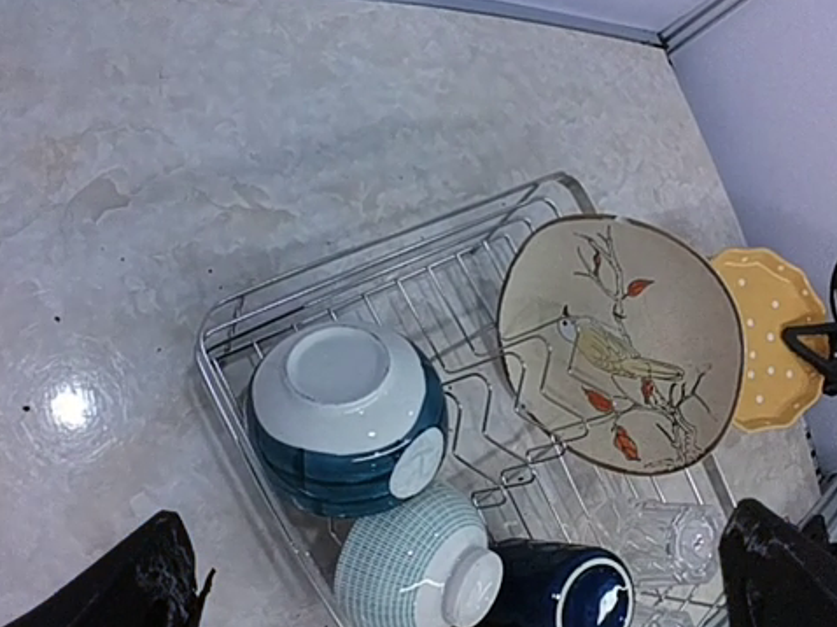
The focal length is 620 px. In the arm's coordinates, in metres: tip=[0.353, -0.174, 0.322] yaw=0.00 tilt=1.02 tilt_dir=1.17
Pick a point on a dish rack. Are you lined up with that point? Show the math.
Dish rack: at (429, 282)
Going straight down, the gripper lands at: (185, 515)
Error right in the image ≈ 0.173 m
Error up in the image ≈ 0.190 m
Image right, in the arm's axes = (cos(yaw), sin(yaw)) = (cos(0.00), sin(0.00)) = (1.000, 0.000)
Image up, in the arm's axes = (-sin(yaw), cos(yaw)) = (0.000, 1.000)
Move = error right × image right + error up × image up = 0.173 × (1.000, 0.000) + 0.190 × (0.000, 1.000) = (0.173, 0.190) m
Goal = tip + move = (0.353, -0.174) + (0.173, 0.190) = (0.526, 0.016) m
Distance to move = √(0.173² + 0.190²) = 0.257 m
Lined up (within 0.02 m)? 0.257 ≥ 0.02, so no
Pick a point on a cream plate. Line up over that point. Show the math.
Cream plate: at (618, 328)
Going straight down, the gripper lands at: (185, 515)
Error right in the image ≈ 0.263 m
Error up in the image ≈ 0.132 m
Image right, in the arm's axes = (cos(yaw), sin(yaw)) = (cos(0.00), sin(0.00)) = (1.000, 0.000)
Image up, in the arm's axes = (-sin(yaw), cos(yaw)) = (0.000, 1.000)
Move = error right × image right + error up × image up = 0.263 × (1.000, 0.000) + 0.132 × (0.000, 1.000) = (0.263, 0.132) m
Goal = tip + move = (0.353, -0.174) + (0.263, 0.132) = (0.616, -0.042) m
Distance to move = √(0.263² + 0.132²) = 0.294 m
Lined up before the move (within 0.02 m)? 0.294 ≥ 0.02, so no
